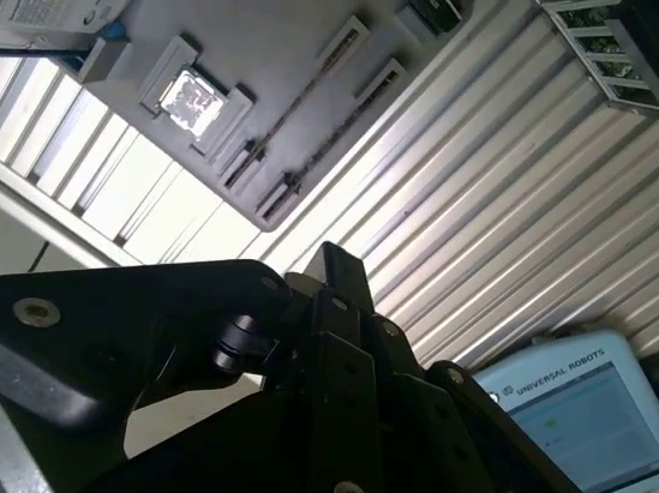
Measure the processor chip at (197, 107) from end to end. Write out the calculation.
Actual size ≈ 3.6 cm
Edges: (170, 85), (213, 120)
Size in pixels = √((213 − 170)² + (120 − 85)²) = 55 px
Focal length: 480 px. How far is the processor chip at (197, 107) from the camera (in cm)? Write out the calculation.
Distance = focal length × actual size ÷ size in pixels = 480 × 3.6 ÷ 55 = 31.4 cm
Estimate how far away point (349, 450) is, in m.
0.07
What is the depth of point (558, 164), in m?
0.36
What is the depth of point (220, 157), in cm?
35.0
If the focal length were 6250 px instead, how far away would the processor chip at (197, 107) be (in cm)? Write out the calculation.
Distance = focal length × actual size ÷ size in pixels = 6250 × 3.6 ÷ 55 = 409.1 cm
